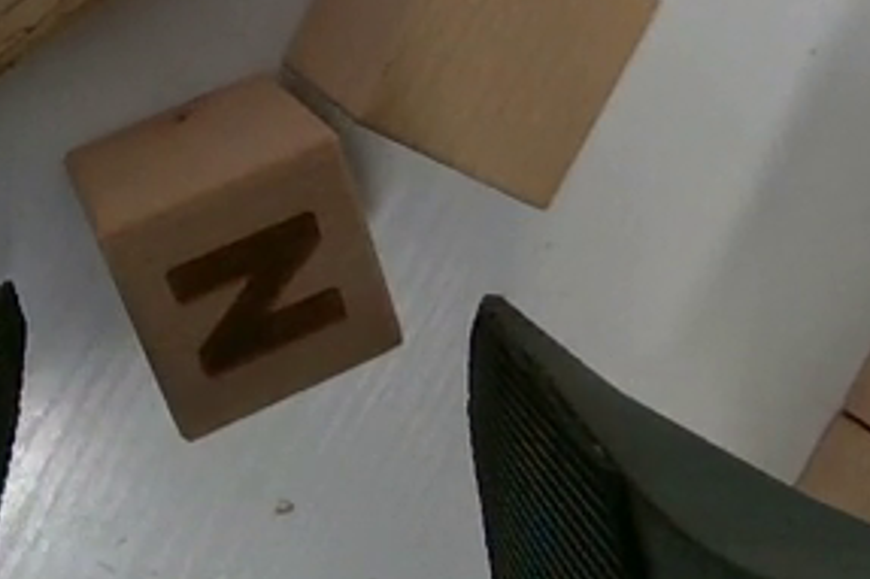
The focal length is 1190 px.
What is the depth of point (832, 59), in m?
0.19
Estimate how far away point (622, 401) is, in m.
0.11
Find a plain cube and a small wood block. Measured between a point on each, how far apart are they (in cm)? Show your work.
Plain cube: pixel (462, 28), depth ~ 13.6 cm
Small wood block: pixel (219, 207), depth ~ 13.4 cm
Gap across the image ~ 3.4 cm
Depth gap = 13.6 - 13.4 = 0.2 cm
Straight-line distance = sqrt(gap across the image**2 + depth gap**2) = sqrt(3.4**2 + 0.2**2) = 3.4 cm
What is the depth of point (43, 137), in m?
0.15
